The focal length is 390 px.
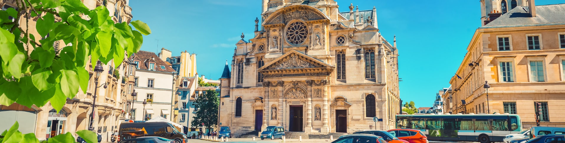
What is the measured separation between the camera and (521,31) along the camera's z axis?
99.1 feet

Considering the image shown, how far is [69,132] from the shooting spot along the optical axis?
2.19 metres

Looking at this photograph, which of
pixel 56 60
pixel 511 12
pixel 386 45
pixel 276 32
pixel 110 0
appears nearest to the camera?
pixel 56 60

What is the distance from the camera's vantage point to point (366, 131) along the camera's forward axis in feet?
68.0

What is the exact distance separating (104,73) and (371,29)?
80.2ft

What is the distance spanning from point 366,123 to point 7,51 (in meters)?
36.6

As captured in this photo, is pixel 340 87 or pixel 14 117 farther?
pixel 340 87

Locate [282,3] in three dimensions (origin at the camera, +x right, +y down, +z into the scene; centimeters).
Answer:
(5, -741, 4234)

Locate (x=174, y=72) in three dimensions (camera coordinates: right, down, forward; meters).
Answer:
(-15.41, 0.08, 55.19)

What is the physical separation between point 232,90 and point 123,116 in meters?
12.3

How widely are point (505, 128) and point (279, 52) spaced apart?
22.1 metres

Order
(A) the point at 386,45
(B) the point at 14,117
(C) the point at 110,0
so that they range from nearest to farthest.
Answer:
1. (B) the point at 14,117
2. (C) the point at 110,0
3. (A) the point at 386,45

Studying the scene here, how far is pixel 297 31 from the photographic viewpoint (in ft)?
134

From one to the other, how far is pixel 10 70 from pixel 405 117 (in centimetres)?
3150

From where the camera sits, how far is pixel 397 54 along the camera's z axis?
2400 inches

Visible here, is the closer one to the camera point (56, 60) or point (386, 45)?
point (56, 60)

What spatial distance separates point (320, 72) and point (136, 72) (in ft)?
82.9

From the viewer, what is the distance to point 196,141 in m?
33.2

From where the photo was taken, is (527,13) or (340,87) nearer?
(527,13)

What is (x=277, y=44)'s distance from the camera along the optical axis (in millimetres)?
41250

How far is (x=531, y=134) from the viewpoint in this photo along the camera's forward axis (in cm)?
2150

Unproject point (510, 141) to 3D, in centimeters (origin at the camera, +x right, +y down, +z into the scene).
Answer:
(1315, 401, 2225)

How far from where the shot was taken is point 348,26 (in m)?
40.3
